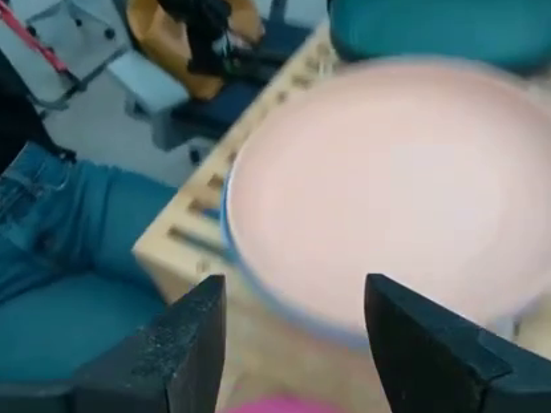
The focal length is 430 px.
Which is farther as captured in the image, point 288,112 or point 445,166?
point 288,112

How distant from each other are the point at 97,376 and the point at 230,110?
111.0 centimetres

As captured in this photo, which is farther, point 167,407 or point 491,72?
point 491,72

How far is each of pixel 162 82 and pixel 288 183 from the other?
802mm

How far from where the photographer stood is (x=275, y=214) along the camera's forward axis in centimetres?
26.5

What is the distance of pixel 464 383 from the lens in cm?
6.5

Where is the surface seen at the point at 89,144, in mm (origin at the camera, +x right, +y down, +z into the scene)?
(-805, -270, 1834)

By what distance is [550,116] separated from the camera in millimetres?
254

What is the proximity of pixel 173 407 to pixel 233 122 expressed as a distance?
1060 millimetres

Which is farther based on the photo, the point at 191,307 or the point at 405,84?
the point at 405,84

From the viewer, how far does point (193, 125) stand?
1149mm

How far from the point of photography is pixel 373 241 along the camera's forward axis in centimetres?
24.8

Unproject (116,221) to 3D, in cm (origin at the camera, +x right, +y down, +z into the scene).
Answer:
(-24.6, 2.3, 65.5)

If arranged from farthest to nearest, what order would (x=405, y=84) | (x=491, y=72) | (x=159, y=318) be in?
(x=491, y=72) → (x=405, y=84) → (x=159, y=318)

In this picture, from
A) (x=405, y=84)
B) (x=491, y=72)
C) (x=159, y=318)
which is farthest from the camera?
(x=491, y=72)

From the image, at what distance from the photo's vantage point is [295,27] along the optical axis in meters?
1.18

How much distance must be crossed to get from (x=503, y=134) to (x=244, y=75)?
0.63 meters

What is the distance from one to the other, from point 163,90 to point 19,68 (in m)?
1.79

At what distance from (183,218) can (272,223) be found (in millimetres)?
86

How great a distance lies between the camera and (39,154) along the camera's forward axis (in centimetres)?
64.6

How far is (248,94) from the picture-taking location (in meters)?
1.16

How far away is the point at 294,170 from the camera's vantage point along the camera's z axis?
0.29 meters

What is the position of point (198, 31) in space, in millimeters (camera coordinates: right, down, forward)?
(-119, -269, 660)
